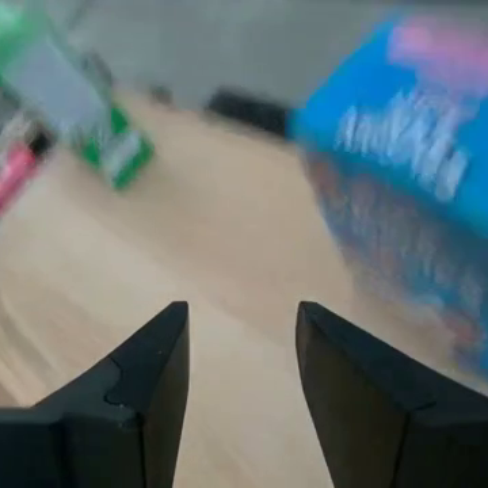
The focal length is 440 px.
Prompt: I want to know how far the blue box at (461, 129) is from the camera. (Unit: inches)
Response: 3.8 inches

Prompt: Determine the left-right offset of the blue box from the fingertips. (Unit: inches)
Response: 1.8 inches to the right

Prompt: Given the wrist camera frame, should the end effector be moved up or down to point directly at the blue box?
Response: up

